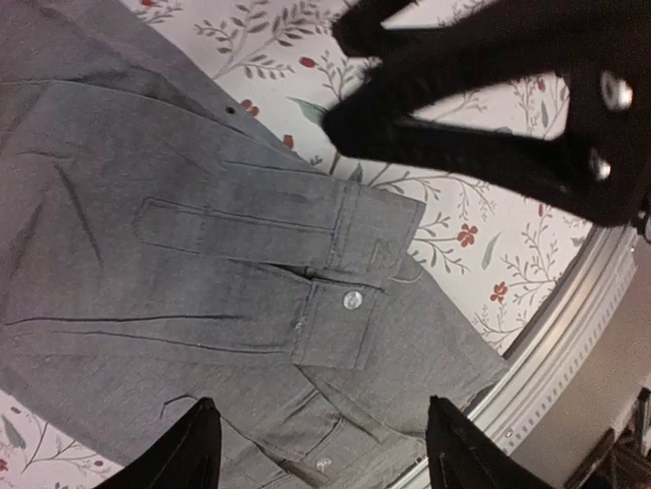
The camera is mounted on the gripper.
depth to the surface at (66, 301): 15.1 centimetres
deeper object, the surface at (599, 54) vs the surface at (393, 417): The surface at (393, 417)
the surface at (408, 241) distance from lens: 19.8 centimetres
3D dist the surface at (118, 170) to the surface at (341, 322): 14.9 centimetres
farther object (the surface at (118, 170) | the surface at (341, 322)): The surface at (341, 322)
